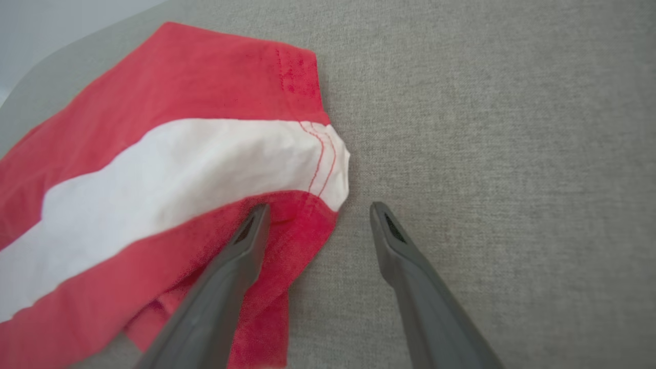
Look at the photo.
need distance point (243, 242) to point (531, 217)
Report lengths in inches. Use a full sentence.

The vector from point (243, 242) to point (531, 217) has a length of 4.3 in.

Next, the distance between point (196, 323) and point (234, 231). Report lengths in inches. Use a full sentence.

Point (196, 323) and point (234, 231) are 1.5 in apart.

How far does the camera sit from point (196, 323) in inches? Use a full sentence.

Point (196, 323) appears at a camera distance of 2.3 in.

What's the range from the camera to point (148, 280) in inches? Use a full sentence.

Point (148, 280) appears at a camera distance of 3.2 in.

